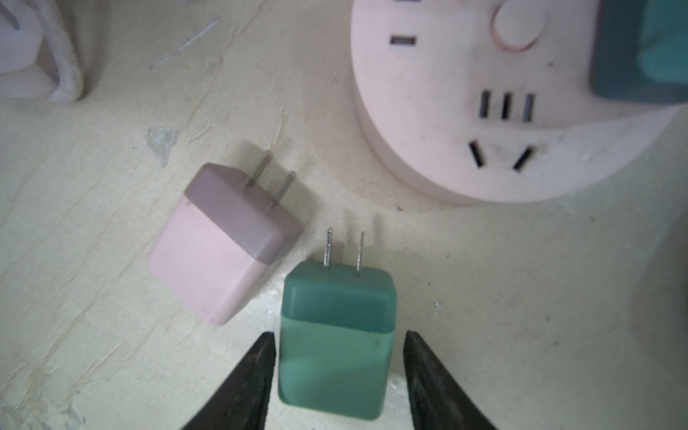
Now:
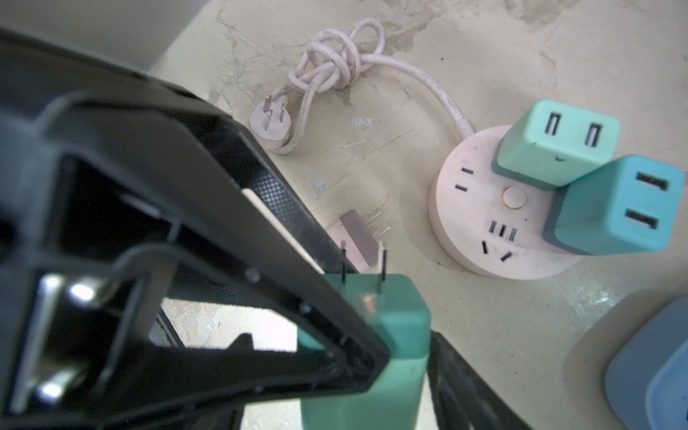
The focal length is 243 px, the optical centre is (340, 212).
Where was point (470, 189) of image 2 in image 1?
[423, 36]
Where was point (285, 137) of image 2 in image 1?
[39, 60]
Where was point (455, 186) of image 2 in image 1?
[390, 40]
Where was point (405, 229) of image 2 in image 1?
[329, 168]
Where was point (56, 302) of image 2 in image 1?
out of view
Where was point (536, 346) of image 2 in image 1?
[584, 291]
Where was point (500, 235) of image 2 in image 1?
[504, 118]
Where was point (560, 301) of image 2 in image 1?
[613, 205]
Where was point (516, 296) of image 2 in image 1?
[539, 221]
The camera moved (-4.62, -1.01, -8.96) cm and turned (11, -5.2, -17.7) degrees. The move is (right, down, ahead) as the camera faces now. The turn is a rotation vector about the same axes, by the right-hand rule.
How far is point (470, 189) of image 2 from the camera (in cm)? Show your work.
Same point in image 1: (423, 36)
Lens distortion: small, but non-square pixels can throw off triangulation
Depth ~ 16.9 cm
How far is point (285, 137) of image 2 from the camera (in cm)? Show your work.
Same point in image 1: (39, 60)
Lens distortion: small, but non-square pixels can throw off triangulation
Depth ~ 21.2 cm
